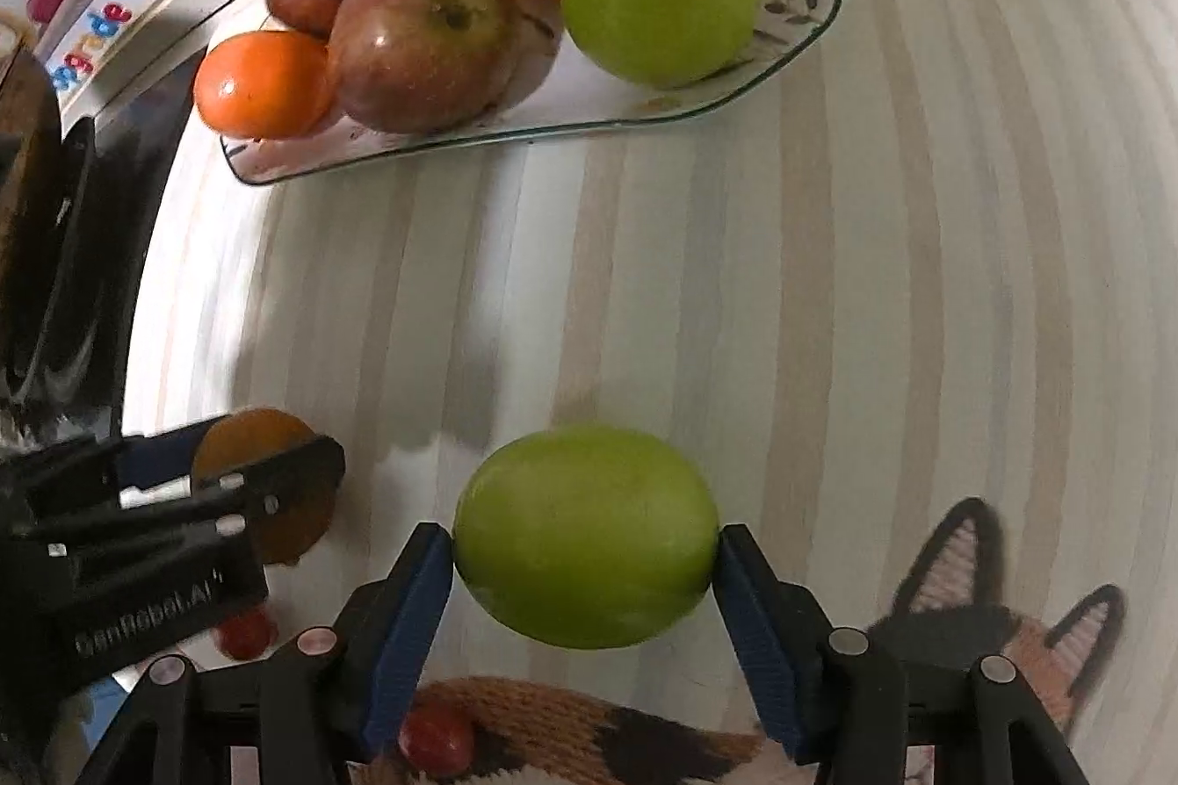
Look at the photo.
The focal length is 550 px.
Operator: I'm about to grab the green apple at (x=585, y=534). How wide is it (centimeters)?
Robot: It measures about 5.4 cm.
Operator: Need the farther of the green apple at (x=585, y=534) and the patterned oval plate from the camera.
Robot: The patterned oval plate, by depth.
